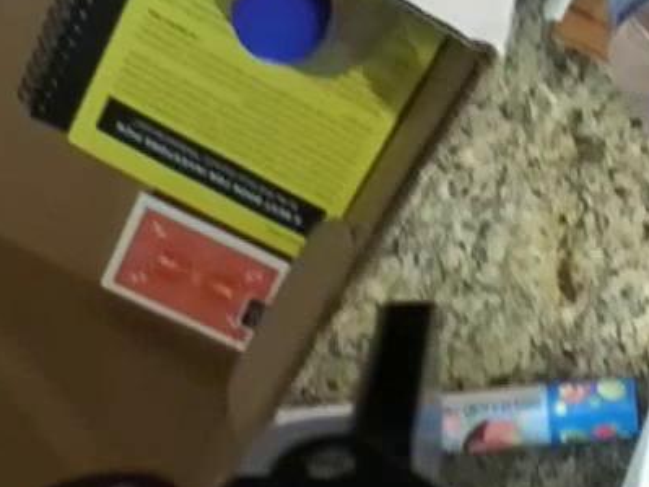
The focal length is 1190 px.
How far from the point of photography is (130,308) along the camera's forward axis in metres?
0.70

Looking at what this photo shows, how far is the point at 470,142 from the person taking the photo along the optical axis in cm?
63.8

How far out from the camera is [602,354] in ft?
2.24

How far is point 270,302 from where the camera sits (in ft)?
2.14

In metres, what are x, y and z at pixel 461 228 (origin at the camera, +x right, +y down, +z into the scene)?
(0.077, -0.008, 0.662)

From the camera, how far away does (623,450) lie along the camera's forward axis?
70.9 centimetres

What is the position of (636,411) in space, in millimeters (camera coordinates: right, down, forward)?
(181, 98, 675)

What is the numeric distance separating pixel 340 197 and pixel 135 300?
0.484 ft

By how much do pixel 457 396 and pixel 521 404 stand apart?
0.131ft

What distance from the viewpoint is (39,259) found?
27.91 inches

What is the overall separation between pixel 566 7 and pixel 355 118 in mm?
120

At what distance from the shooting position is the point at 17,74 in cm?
66.0

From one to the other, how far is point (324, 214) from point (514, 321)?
5.53 inches

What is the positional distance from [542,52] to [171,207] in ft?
0.70

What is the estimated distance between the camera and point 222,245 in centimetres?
66.6

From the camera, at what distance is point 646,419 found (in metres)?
0.67

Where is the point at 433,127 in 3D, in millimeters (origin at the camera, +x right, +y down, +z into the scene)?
(34, -36, 370)

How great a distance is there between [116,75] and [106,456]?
0.605 feet
